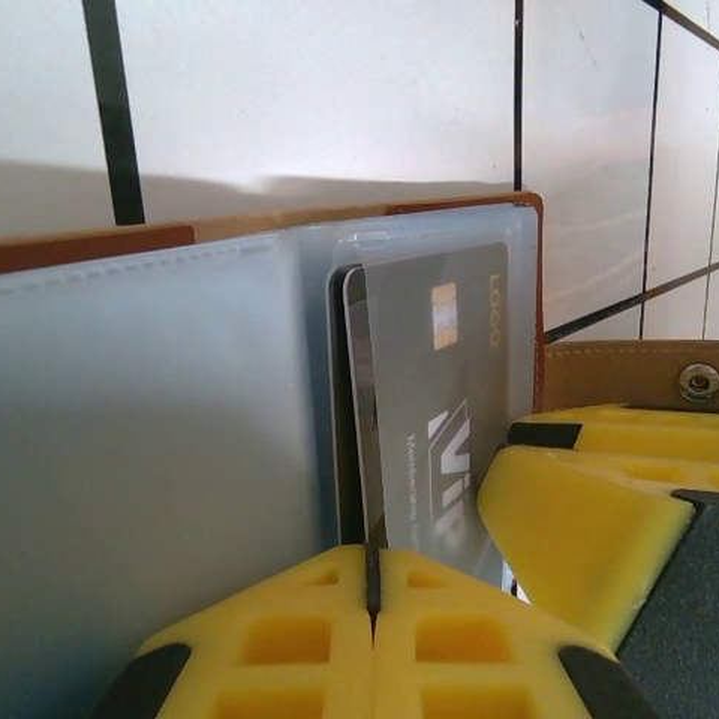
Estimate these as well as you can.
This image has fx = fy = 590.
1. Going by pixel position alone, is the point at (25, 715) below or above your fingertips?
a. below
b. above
a
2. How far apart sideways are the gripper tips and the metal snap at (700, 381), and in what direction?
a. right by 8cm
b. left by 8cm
a
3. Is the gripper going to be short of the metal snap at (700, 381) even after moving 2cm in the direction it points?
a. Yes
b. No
a
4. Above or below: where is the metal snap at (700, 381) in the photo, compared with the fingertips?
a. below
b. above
b
